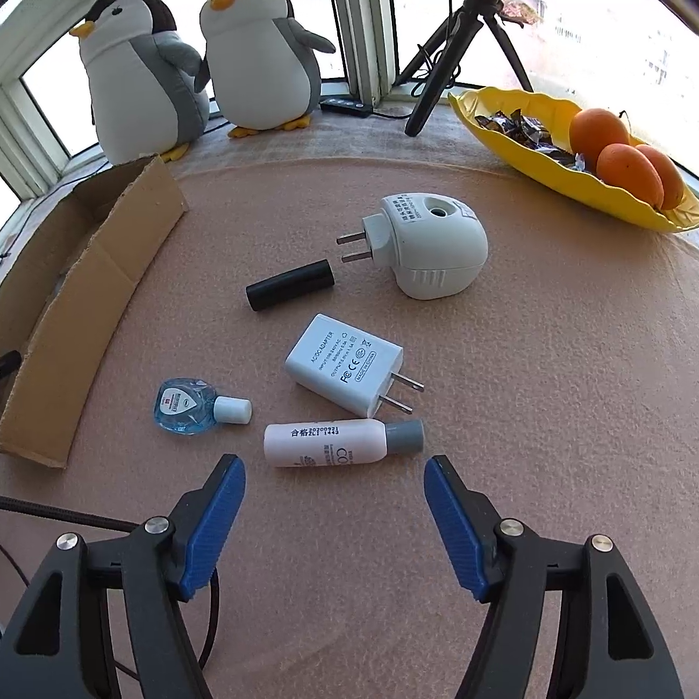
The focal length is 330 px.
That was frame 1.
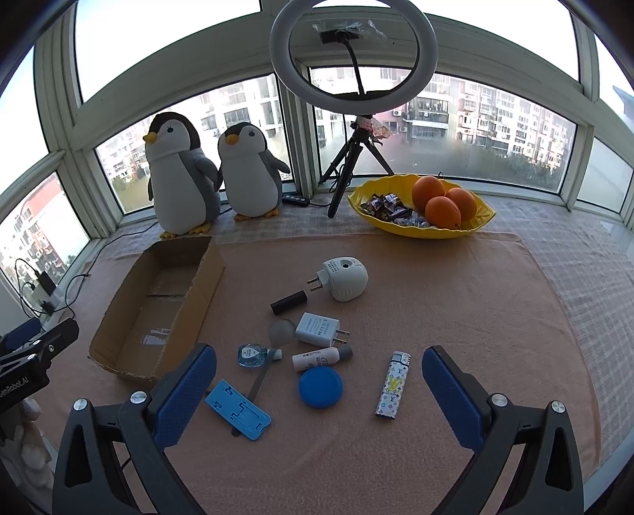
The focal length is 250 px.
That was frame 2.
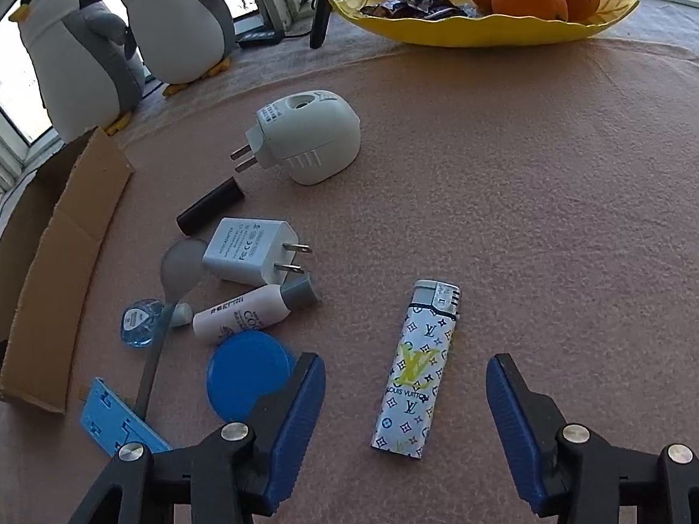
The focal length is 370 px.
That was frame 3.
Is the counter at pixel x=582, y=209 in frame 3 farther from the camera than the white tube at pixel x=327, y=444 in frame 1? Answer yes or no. Yes.
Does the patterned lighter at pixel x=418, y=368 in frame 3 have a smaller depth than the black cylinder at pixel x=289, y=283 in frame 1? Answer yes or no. Yes.
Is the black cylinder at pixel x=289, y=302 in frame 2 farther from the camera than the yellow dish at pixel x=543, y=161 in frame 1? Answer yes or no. Yes.
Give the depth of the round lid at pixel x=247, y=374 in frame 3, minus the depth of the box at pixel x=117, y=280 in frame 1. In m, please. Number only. -0.040
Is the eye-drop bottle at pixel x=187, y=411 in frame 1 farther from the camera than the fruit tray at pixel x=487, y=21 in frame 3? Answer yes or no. No.
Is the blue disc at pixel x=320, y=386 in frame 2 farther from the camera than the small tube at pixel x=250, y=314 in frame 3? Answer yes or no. Yes.
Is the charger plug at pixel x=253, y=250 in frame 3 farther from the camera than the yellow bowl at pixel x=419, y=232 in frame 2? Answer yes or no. No.
